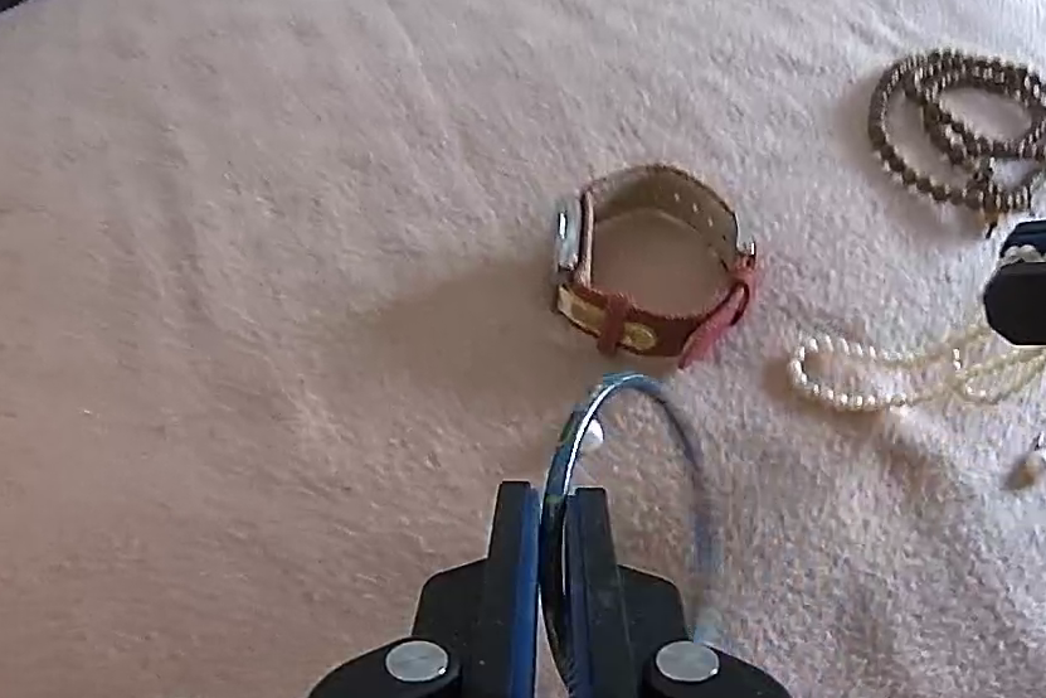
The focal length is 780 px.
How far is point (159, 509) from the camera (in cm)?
17.0
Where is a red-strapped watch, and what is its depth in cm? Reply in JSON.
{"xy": [665, 189], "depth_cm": 22.7}
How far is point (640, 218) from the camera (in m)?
0.23
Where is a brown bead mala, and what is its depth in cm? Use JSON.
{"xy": [923, 76], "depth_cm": 28.8}
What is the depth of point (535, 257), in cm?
22.3
